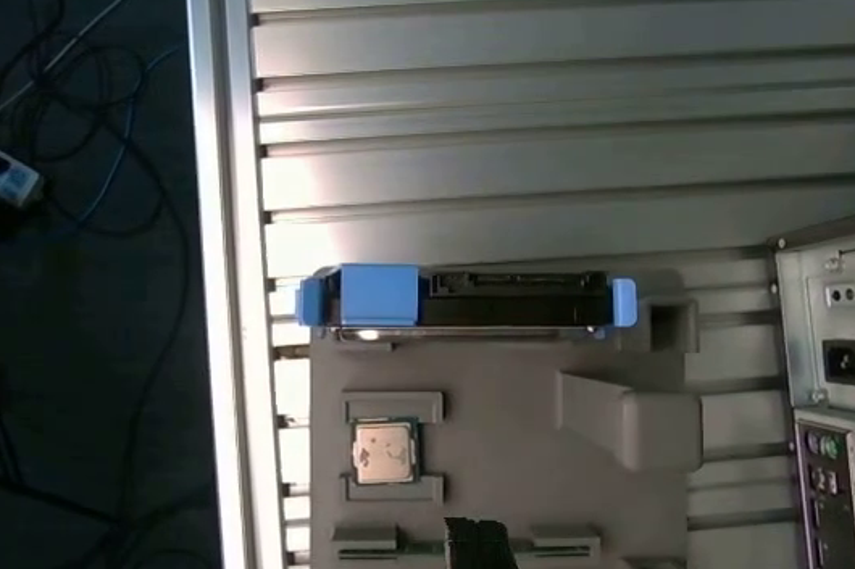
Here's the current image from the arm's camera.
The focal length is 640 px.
What's the camera's distance to the small square silver processor chip? (Unit: centimeters) Tell me briefly.
The small square silver processor chip sits 35.1 centimetres from the camera.
Width across the small square silver processor chip, please. (Unit: centimeters) Tell me briefly.
In reality, the small square silver processor chip is 3.5 centimetres wide.
